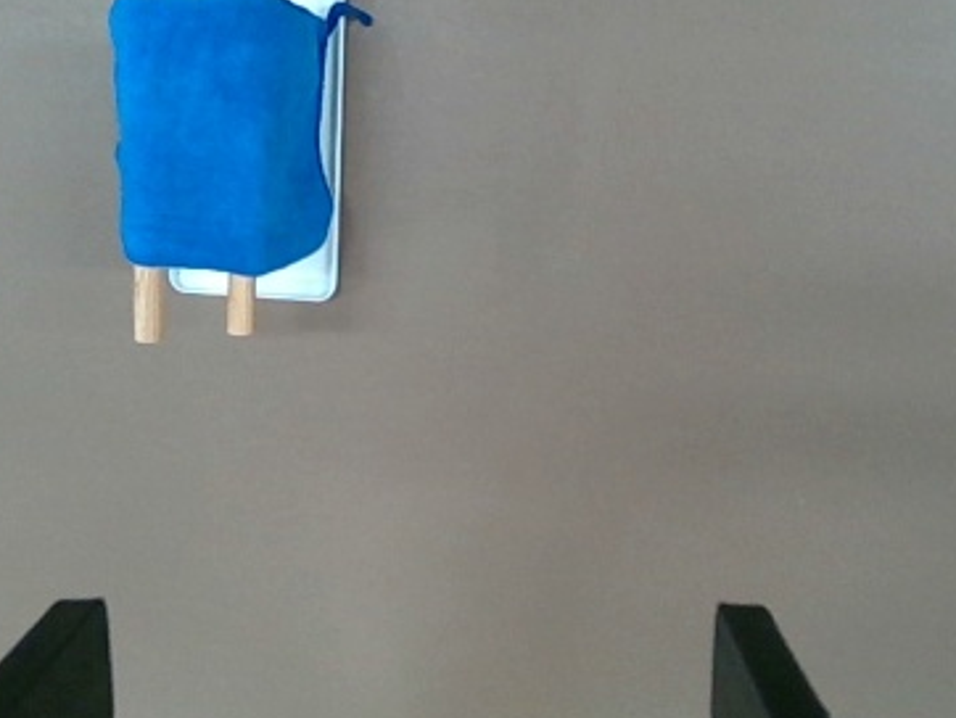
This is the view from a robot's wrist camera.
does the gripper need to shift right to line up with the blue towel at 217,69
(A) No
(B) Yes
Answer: A
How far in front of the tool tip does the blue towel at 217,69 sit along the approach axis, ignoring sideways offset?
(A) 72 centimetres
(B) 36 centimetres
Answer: B
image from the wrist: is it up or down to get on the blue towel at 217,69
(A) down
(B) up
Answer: B
